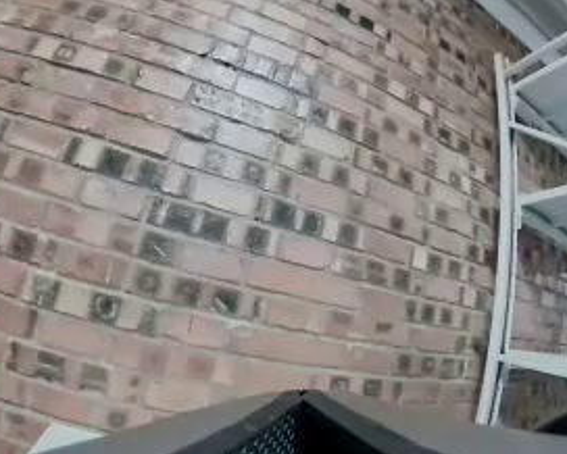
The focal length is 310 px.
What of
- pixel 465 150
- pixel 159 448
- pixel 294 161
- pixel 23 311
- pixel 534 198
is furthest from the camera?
pixel 465 150

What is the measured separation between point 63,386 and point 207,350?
255 mm

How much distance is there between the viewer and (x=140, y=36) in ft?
1.885

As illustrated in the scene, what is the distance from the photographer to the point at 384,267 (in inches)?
26.10

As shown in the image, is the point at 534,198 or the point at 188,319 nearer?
the point at 188,319

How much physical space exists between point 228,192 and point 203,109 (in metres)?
0.177

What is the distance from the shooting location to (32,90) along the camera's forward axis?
49.1 cm

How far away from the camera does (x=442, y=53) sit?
2.843 feet

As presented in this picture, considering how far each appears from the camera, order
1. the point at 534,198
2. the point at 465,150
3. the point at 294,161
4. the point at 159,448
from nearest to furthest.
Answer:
the point at 159,448, the point at 294,161, the point at 534,198, the point at 465,150

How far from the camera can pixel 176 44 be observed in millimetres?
595

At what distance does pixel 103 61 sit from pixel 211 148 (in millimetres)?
291

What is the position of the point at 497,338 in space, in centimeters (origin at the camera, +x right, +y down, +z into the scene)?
(54.2, 28.9, 67.8)

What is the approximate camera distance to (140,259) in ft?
1.694

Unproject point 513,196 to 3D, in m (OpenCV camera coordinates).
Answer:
(0.653, -0.086, 0.762)

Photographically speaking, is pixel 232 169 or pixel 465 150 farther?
pixel 465 150

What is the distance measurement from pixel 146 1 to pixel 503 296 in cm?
112.6

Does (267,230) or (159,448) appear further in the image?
(267,230)

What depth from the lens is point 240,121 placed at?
61.4 cm

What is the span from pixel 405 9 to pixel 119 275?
1.086m

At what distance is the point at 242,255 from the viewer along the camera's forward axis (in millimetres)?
573

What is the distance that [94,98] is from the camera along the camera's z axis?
52.9 cm

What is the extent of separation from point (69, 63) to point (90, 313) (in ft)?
1.570

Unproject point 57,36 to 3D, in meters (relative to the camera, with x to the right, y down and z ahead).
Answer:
(-0.472, -0.390, 0.518)
